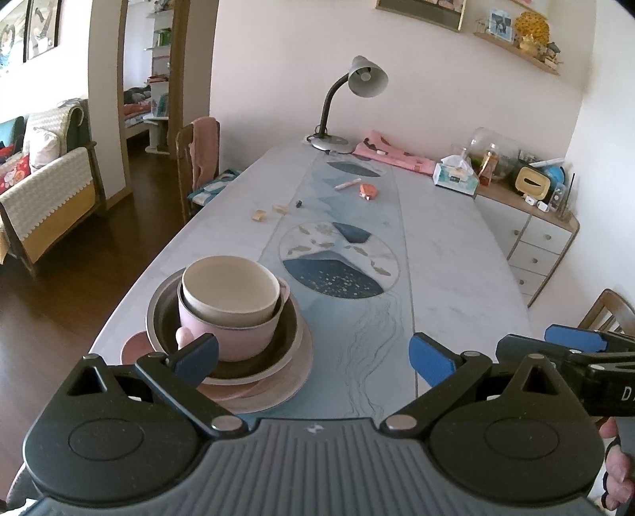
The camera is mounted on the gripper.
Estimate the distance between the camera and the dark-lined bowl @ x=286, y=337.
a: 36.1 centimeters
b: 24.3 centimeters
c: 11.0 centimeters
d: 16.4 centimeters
a
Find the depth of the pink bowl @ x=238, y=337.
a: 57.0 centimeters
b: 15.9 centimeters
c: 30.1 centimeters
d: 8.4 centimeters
c
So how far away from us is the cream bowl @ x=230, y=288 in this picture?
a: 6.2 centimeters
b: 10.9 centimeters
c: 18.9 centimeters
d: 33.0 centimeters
d
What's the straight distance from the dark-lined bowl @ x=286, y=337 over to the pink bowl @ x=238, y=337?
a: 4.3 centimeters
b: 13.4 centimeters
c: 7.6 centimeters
c
